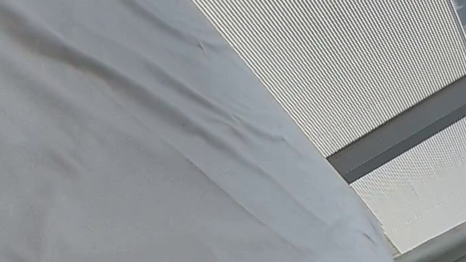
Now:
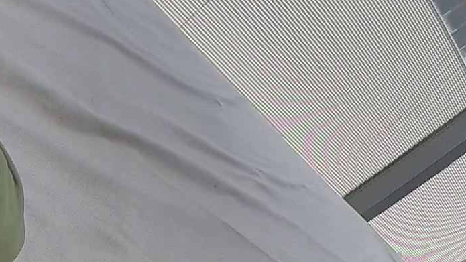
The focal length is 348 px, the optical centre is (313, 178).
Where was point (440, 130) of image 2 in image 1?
[431, 100]
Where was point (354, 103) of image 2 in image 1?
[345, 63]
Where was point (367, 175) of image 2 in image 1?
[352, 138]
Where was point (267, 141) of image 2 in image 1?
[250, 92]
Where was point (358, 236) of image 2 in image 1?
[336, 196]
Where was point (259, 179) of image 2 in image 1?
[235, 126]
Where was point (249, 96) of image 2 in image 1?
[238, 46]
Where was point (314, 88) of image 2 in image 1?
[305, 43]
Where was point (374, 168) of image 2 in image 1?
[360, 132]
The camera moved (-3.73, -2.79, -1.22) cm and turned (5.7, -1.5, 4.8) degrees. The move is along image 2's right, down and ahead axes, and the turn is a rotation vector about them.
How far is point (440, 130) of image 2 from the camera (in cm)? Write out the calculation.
Match in image 1: (431, 100)
Lens distortion: too large to triangulate
Depth by eye ≈ 152.6 cm
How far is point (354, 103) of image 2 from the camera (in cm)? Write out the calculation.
Match in image 1: (345, 63)
Lens distortion: small
Corrected for the turn = (345, 63) rotated by (-5.7, 1.5, -4.8) degrees = (345, 97)
Shift in x = 345 - 354 = -9 px, too small to triangulate
Depth by eye ≈ 138.8 cm
